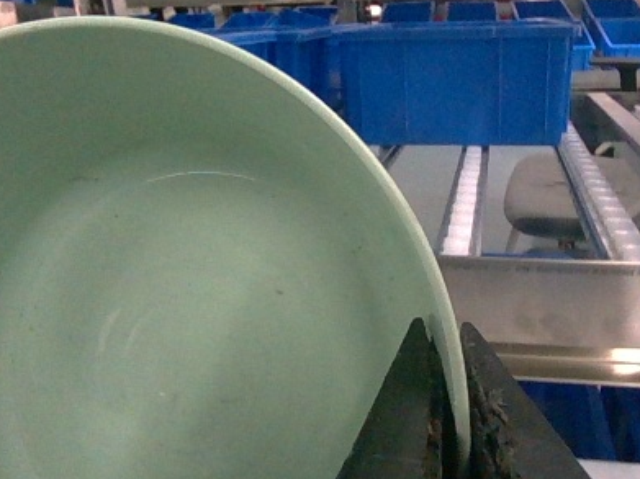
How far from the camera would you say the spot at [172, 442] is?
It's roughly 14.1 centimetres from the lens.

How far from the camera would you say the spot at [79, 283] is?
It's roughly 14.3 centimetres from the lens.

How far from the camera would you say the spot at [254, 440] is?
It's roughly 13.4 centimetres from the lens.

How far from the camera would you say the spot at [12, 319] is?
It's roughly 14.4 centimetres from the lens.

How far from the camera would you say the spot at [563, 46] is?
It's roughly 85.5 centimetres from the lens.

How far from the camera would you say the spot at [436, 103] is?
It's roughly 92.6 centimetres from the lens.

